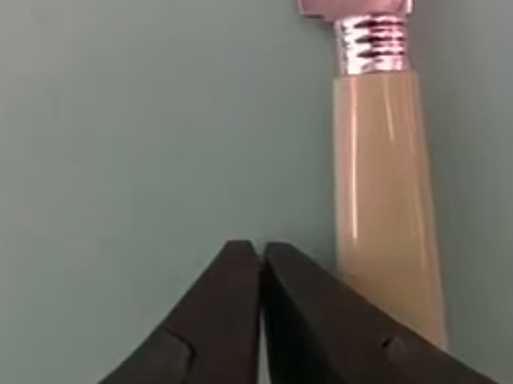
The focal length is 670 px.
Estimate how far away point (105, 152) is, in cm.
10.8
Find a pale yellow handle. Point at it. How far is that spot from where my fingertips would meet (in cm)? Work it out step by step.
Where the fingertips would meet: at (262, 270), depth ≈ 11.0 cm
Pale yellow handle: at (384, 187), depth ≈ 9.7 cm
Forward = object depth - fingertip depth = 9.7 - 11.0 = -1.3 cm
Right of the fingertips ≈ 1.7 cm
Down from the fingertips ≈ -1.4 cm
Total distance = √(forward² + right² + down²) = √((-1.3)² + 1.7² + (-1.4)²) = 2.6 cm
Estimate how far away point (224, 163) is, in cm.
10.6
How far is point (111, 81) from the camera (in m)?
0.108
